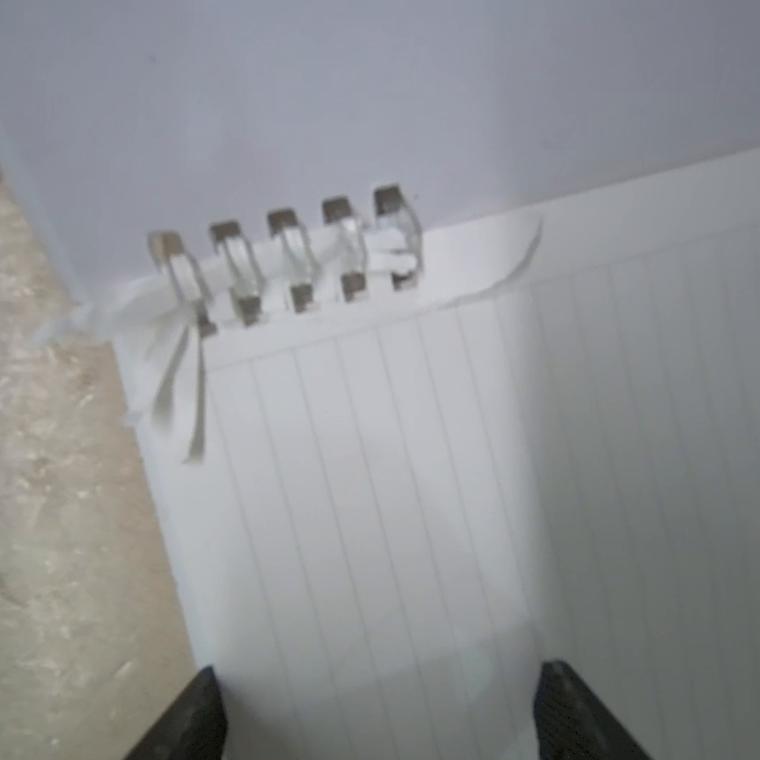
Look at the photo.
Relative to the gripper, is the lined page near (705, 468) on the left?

no

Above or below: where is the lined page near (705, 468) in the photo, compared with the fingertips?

above

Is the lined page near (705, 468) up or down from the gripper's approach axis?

up

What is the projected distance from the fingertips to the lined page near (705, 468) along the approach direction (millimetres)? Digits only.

29

